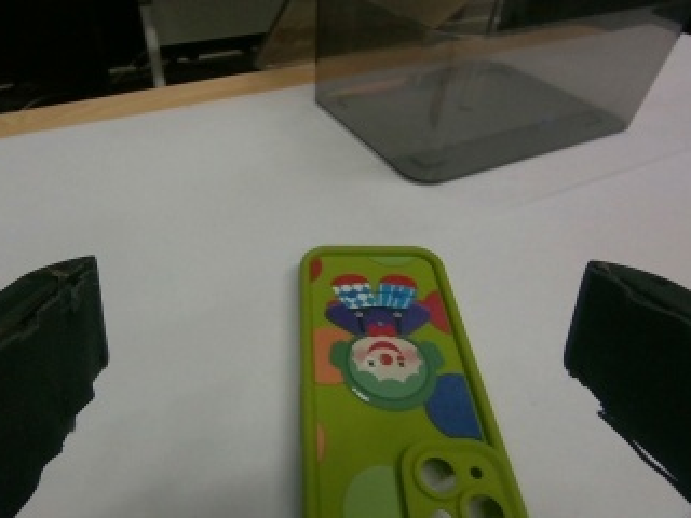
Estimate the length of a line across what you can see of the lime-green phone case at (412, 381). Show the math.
Real size ≈ 7.4 cm
Opposite edges: (304, 384), (481, 380)
Apparent size = √((481 − 304)² + (384 − 380)²) = 177 px
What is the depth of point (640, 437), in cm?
7.3
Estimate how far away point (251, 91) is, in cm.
46.0
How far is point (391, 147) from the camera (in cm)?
33.4
